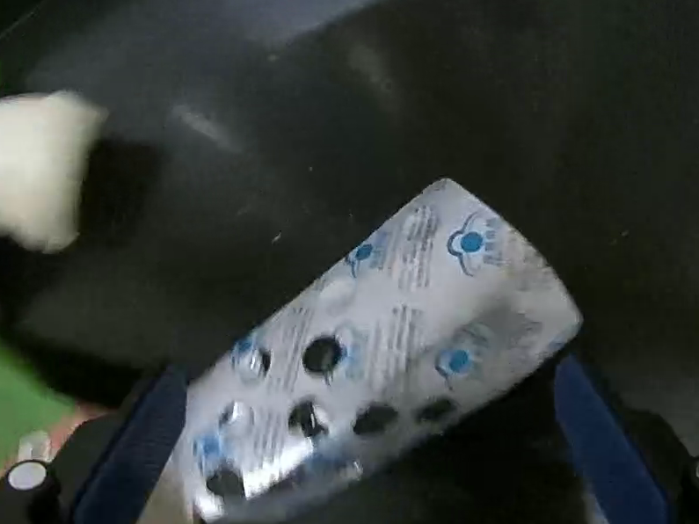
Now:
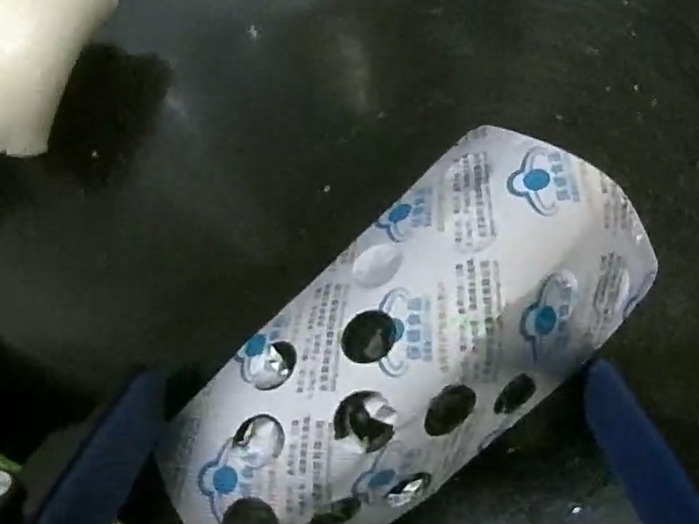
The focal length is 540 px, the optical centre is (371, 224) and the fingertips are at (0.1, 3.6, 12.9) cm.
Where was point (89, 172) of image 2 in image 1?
[116, 240]
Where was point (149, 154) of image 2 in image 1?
[160, 218]
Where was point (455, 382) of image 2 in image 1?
[379, 402]
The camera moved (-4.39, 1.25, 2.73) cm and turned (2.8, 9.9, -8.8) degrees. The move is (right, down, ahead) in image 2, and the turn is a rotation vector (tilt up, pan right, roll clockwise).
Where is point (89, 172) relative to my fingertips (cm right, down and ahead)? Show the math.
Match in image 1: (116, 240)
Lens distortion: noticeable, but triangulation still works here
Corrected for the turn = (116, 240) rotated by (-2.8, -9.9, 8.8) degrees = (-11, 218)
Shift in x = -11 - 89 = -100 px
Pixels from centre = -11 - 371 = -382 px
Depth = (focal length * move right - pixels from centre * move ahead) / shift = (540 * (-4.39) - (-382) * 2.73) / (-100) = (-2370.6 - (-1042.86)) / (-100) = -1327.74 / (-100) = 13.3 cm
Right of the camera: about -7.7 cm
Down from the camera: about -1.4 cm
From the fingertips = (right, down, depth) - fingertips = (-7.7, -1.4, 13.3) - (0.1, 3.6, 12.9) = (-7.8, -5.0, 0.4) cm
Would closing now pinch that exact spot? no
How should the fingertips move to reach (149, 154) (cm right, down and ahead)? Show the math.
Match in image 1: (160, 218)
Lens distortion: noticeable, but triangulation still works here
Corrected for the turn = (160, 218) rotated by (-2.8, -9.9, 8.8) degrees = (46, 202)
Shift in x = 46 - 149 = -103 px
Pixels from centre = 46 - 371 = -325 px
Depth = (focal length * move right - pixels from centre * move ahead) / shift = (540 * (-4.39) - (-325) * 2.73) / (-103) = (-2370.6 - (-887.25)) / (-103) = -1483.35 / (-103) = 14.4 cm
Right of the camera: about -6.3 cm
Down from the camera: about -2.0 cm
From the fingertips = (right, down, depth) - fingertips = (-6.3, -2.0, 14.4) - (0.1, 3.6, 12.9) = (-6.4, -5.6, 1.5) cm
Would closing now pinch that exact spot? no
